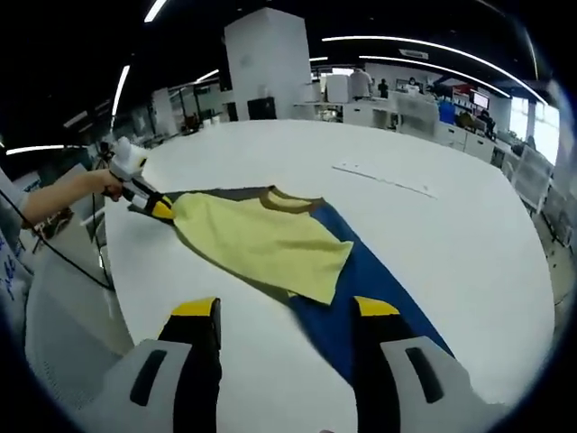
The shirt seen at (257, 239) closer than 500 millimeters to the lens? Write 1 for yes and 0 for no.
=> 1
Is the point at (272, 260) at a shallower depth than the blue template seen at (373, 289)? Write 1 for yes and 0 for no.
=> 0
Guess how far the point at (298, 171) is from the lens. Use millimetres. Roughly is fine.
=> Approx. 491 millimeters.
How far back from the lens is the point at (224, 198) in millimetres? Roughly is fine.
=> Approx. 420 millimeters.
Can you tell how far the point at (303, 59) is from the camera in millimetres? Roughly is fine.
=> Approx. 2500 millimeters.
Of the point at (154, 131) and the point at (172, 201), which lies nearer to the camera?
=> The point at (172, 201).
Tell me the distance from the viewpoint to the point at (390, 266). Use millimetres. Roughly is fine.
=> Approx. 232 millimeters.
